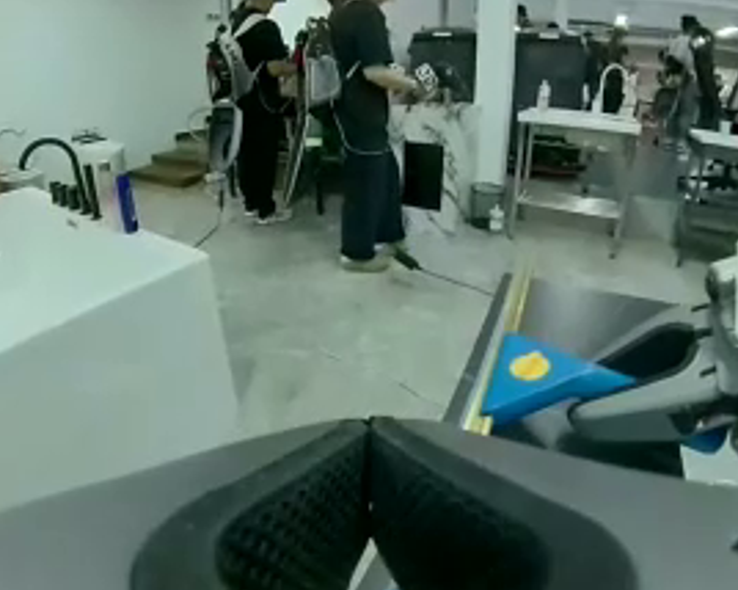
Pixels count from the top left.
What's the z-distance of the squeegee at (549,368) from the camera, in metres? Digits only. Answer: 0.27
Need to know if the spot at pixel (560,199) is further from the camera than the white tub at (39,334). True or false? Answer: true
From the camera's point of view, is the spot at pixel (618,224) or the spot at pixel (64,34) farther away? Answer: spot at pixel (64,34)
Determine whether the spot at pixel (133,403) is positioned at a distance of less than 2 metres from the camera. True or false? Answer: true
What's the distance from my viewpoint to the spot at pixel (494,365), in metres? Digits only. Answer: 0.29
From the white tub at (39,334), how far is the squeegee at (549,368), in metres? Digits only. Answer: 0.89
Report the point-to-point distance between the spot at pixel (64,34) and the spot at pixel (560,199). I need it in metres. Digits only. Answer: 4.38
The spot at pixel (444,130) or the spot at pixel (430,6), which one's closer? Answer: spot at pixel (444,130)
